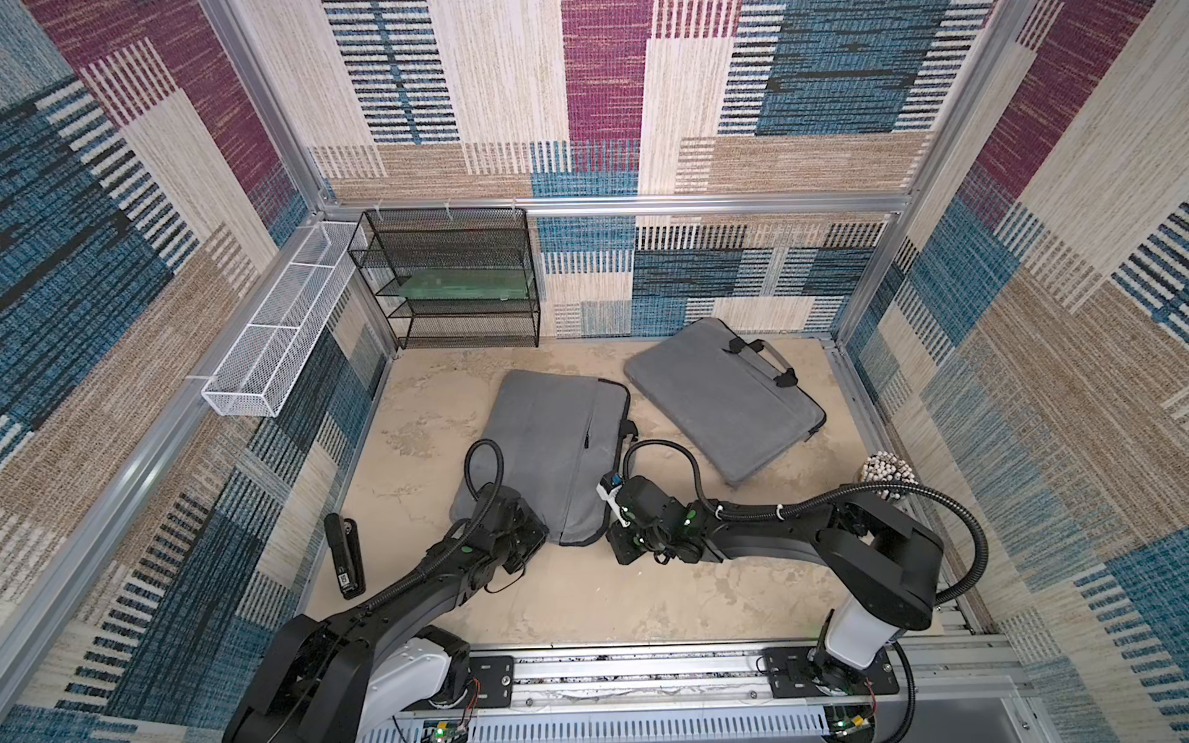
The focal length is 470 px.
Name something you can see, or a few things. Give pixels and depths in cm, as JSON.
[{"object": "grey laptop bag with handles", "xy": [741, 413], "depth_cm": 103.6}]
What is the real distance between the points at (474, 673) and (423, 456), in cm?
44.6
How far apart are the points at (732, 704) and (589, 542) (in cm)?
33.7
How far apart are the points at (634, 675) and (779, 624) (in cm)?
26.4
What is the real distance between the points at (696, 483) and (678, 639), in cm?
29.2
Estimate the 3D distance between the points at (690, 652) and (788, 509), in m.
0.389
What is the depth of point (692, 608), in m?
0.822
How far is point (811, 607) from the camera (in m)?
0.824
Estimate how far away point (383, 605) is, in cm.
50.2
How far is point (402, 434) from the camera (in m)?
1.059
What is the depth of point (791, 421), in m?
1.030
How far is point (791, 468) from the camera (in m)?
0.999
